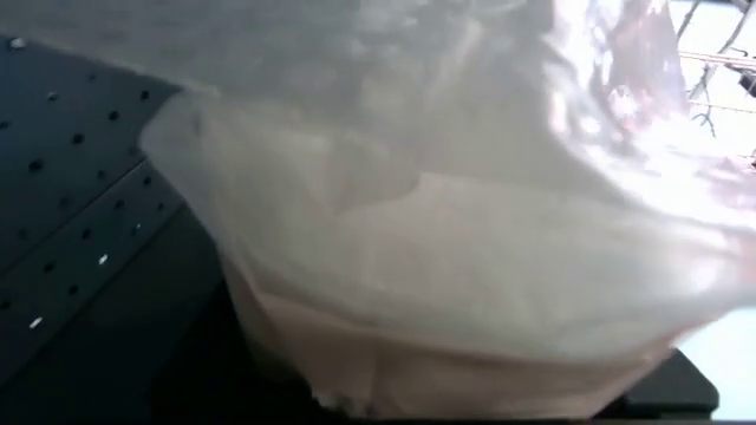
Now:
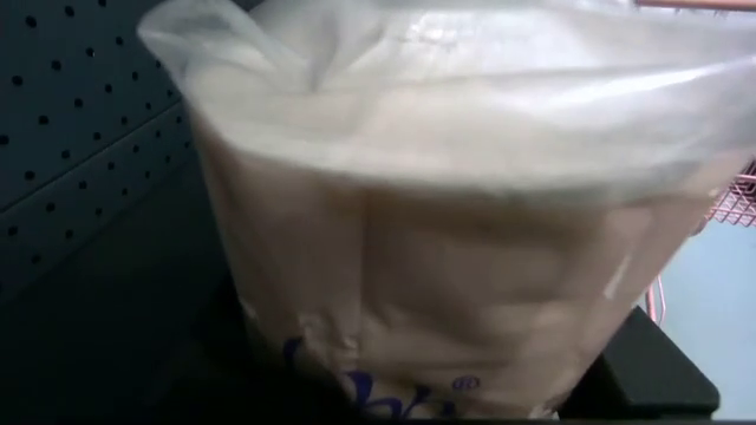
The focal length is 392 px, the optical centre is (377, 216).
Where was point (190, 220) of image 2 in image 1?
[175, 320]
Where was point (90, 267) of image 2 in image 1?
[36, 407]
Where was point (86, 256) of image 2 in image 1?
[32, 387]
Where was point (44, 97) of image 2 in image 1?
out of view
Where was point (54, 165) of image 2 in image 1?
out of view
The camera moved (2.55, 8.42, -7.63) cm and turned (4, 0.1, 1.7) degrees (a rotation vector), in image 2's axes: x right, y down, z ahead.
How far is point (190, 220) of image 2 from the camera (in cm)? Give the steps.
In image 1: (175, 320)
Lens distortion: small
With the camera's turn undone = (175, 320) rotated by (-4, -0.1, -1.7) degrees = (173, 356)
Disparity in y = 356 - 220 = 136 px
Pixels from centre = 356 - 216 = 140 px
Depth = (focal length * move down - pixels from centre * move ahead) / disparity = (392 * 8.42 - 140 * (-7.63)) / 136 = (3300.64 - (-1068.2)) / 136 = 4368.84 / 136 = 32.1 cm
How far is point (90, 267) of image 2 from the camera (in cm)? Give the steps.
In image 1: (36, 407)
Lens distortion: small
With the camera's turn undone = (36, 407) rotated by (-4, -0.1, -1.7) degrees = (28, 453)
Disparity in y = 453 - 267 = 186 px
Pixels from centre = 453 - 216 = 237 px
Depth = (focal length * move down - pixels from centre * move ahead) / disparity = (392 * 8.42 - 237 * (-7.63)) / 186 = (3300.64 - (-1808.31)) / 186 = 5108.95 / 186 = 27.5 cm
